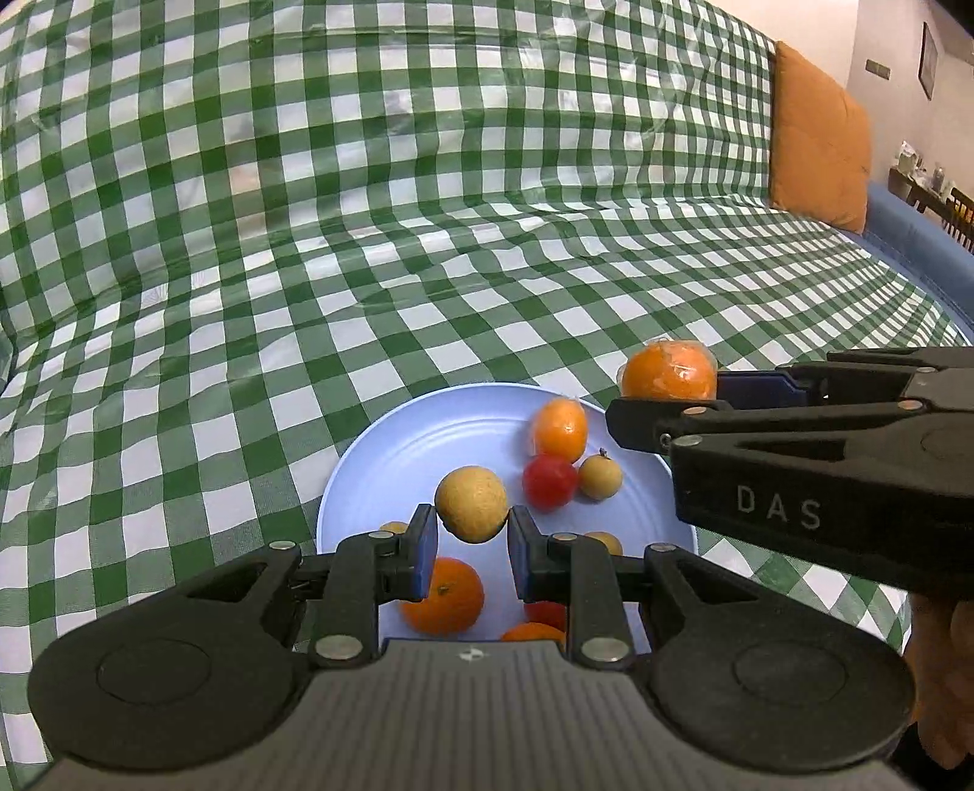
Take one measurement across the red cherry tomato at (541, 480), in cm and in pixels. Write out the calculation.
True size ≈ 3.2 cm
Endpoints: (523, 471), (573, 497)
Apparent size = √((573 - 523)² + (497 - 471)²) = 56 px
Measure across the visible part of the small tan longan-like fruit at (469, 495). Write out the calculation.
True size ≈ 2.7 cm
Endpoints: (458, 468), (487, 541)
Apparent size = √((487 - 458)² + (541 - 468)²) = 79 px
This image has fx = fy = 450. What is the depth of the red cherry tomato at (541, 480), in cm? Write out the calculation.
Depth = focal length · true size / apparent size = 450 · 3.2 / 56 = 25.7 cm
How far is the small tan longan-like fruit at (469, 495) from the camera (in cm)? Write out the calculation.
Depth = focal length · true size / apparent size = 450 · 2.7 / 79 = 15.4 cm
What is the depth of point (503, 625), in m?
0.20
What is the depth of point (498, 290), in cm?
41.3
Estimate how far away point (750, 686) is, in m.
0.04
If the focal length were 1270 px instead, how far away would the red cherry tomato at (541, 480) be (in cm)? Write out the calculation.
Depth = focal length · true size / apparent size = 1270 · 3.2 / 56 = 72.6 cm
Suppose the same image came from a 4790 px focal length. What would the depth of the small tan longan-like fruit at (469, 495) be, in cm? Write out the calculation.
Depth = focal length · true size / apparent size = 4790 · 2.7 / 79 = 163.7 cm
